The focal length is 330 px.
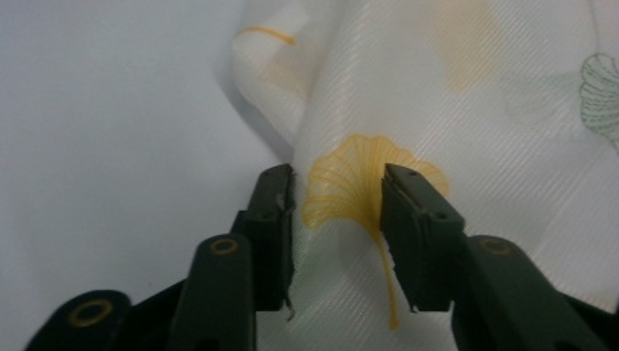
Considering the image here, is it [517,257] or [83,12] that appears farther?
[83,12]

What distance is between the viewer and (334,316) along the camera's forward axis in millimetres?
87

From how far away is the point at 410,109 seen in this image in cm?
10.9

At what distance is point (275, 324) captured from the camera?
0.282 ft

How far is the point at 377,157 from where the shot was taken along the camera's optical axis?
9.9 cm

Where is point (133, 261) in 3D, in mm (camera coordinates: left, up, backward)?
(56, -28, -105)

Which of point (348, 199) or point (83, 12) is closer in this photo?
point (348, 199)

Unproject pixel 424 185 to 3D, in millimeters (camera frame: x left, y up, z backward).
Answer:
(-29, -2, -82)

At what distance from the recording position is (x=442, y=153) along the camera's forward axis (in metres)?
0.105

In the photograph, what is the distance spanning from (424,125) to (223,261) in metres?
0.078

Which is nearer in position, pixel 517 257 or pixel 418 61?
pixel 517 257

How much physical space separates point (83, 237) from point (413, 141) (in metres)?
0.112

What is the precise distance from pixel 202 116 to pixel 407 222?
8.7 cm

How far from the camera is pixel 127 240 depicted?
108 mm

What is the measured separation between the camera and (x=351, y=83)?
98 mm

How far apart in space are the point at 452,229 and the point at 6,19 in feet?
0.605

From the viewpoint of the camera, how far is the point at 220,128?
0.405 feet
